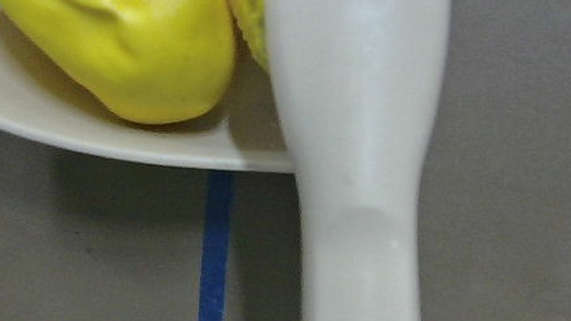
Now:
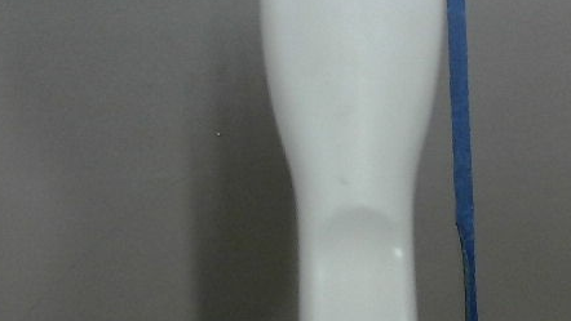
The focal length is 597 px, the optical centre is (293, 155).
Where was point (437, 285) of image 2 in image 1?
out of view
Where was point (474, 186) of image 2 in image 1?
out of view
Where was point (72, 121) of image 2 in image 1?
out of view
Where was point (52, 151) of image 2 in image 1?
out of view
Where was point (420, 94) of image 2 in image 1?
moved
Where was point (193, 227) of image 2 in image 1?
out of view
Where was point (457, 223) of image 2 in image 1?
out of view
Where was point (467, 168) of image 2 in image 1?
out of view
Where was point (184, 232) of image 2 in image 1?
out of view
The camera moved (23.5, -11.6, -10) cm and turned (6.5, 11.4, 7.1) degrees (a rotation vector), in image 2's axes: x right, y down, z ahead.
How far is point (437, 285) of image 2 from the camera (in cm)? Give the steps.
Same point in image 1: out of view, so can't triangulate
Depth ≈ 32.2 cm
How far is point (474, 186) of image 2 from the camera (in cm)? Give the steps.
Same point in image 1: out of view, so can't triangulate
Depth ≈ 32.3 cm
